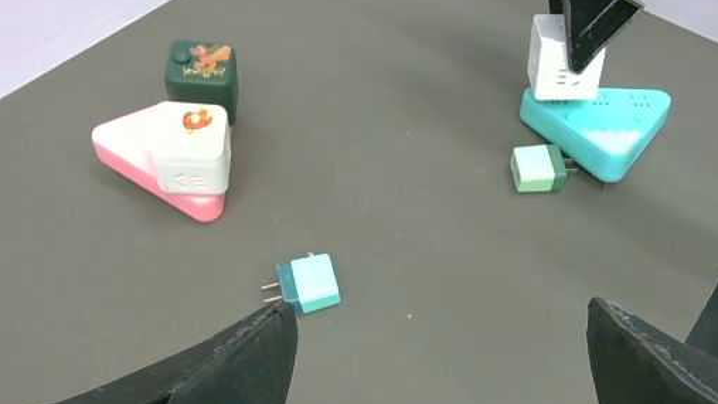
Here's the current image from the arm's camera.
<question>From the middle of the image, which direction, left or right, should a sideways sweep go so that it meets the dark green cube plug on its way to the border?</question>
<answer>left</answer>
<question>From the camera's viewpoint, on which side of the dark green cube plug is the teal power strip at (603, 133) located: left or right?</question>
<answer>right</answer>
<question>If the white cube at (191, 138) slides right in the image, does the sideways gap between it and the teal power strip get smaller?</question>
<answer>yes</answer>
<question>Counting pixel columns from the left edge, does the white cube at (191, 138) come after the middle column?</question>
<answer>no</answer>
